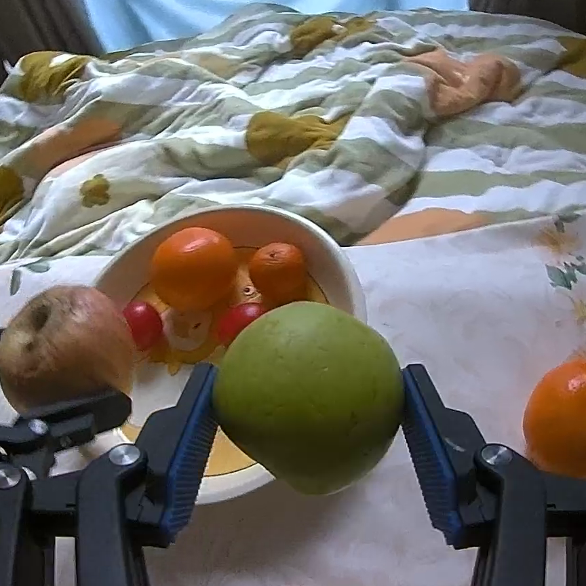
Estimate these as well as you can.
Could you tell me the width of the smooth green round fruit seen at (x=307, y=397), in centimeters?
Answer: 4.9cm.
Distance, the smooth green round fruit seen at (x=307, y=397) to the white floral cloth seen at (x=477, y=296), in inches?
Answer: 7.4in.
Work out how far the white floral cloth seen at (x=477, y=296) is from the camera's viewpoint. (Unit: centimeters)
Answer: 24.8cm.
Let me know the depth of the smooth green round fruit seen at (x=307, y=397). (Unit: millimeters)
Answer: 93mm.
